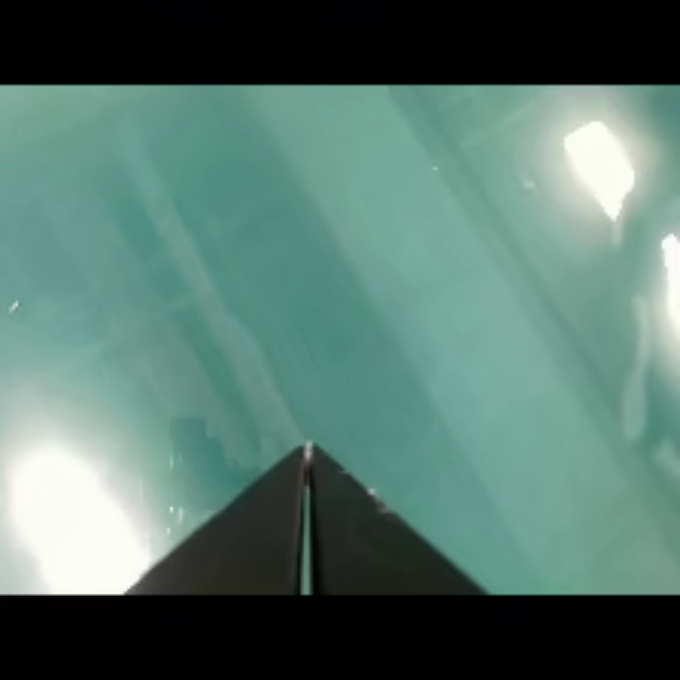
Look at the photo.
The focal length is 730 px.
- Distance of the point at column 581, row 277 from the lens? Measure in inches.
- 19.1 inches
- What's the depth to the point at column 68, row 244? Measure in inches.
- 17.6 inches
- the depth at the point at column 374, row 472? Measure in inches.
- 17.7 inches
